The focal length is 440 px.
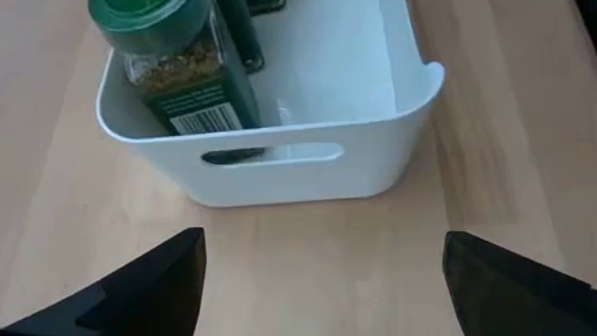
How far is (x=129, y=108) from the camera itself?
186 millimetres

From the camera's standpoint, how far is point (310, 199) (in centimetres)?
22.6

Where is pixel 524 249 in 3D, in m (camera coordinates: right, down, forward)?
(0.105, 0.038, 0.210)

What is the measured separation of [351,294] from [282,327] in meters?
0.036

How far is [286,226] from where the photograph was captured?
0.229 m

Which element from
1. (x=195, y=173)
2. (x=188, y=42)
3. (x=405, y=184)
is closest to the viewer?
(x=188, y=42)

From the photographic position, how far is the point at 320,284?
21.3cm

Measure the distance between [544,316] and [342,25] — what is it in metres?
0.244

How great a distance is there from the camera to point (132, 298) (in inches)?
2.66

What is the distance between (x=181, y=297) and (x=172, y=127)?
0.379 ft

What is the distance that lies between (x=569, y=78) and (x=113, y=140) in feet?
0.882

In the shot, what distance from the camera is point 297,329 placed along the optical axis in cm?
20.4

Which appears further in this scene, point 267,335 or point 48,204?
point 48,204

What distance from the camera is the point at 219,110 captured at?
0.186 m

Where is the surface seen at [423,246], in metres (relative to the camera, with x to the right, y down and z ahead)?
(0.060, 0.038, 0.216)

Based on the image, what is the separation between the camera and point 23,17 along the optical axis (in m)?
0.343

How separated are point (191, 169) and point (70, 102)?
0.522ft

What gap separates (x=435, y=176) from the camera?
0.764ft

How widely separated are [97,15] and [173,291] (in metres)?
0.117

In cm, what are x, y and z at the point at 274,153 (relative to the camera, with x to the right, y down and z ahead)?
(-1.3, -0.7, 21.9)

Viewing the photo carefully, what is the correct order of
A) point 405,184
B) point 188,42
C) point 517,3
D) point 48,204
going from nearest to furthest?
1. point 188,42
2. point 405,184
3. point 48,204
4. point 517,3

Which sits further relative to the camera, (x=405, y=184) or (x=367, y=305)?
(x=405, y=184)

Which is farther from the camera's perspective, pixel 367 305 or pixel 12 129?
pixel 12 129
